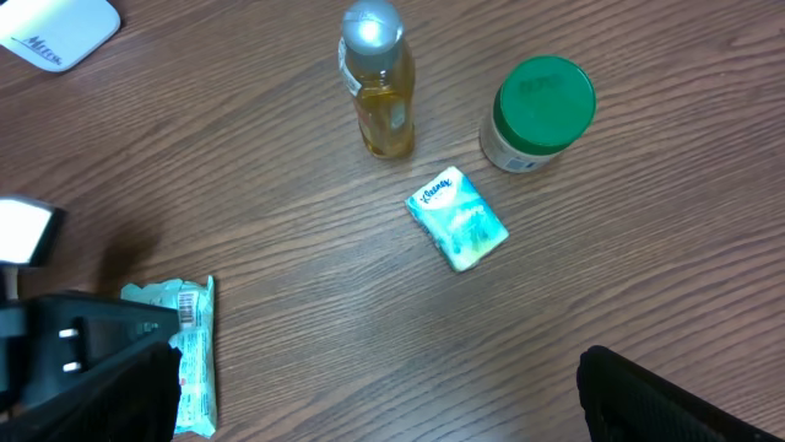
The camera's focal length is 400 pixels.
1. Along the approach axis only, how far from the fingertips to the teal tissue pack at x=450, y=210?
about 22.4 cm
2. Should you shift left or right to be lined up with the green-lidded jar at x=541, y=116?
right
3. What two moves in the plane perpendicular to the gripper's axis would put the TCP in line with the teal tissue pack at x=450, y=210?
4.8 cm right, then 5.6 cm down
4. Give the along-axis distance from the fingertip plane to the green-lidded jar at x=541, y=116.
about 20.3 cm
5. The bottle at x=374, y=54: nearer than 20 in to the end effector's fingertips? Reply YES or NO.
YES
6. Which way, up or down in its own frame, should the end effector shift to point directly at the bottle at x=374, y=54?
up
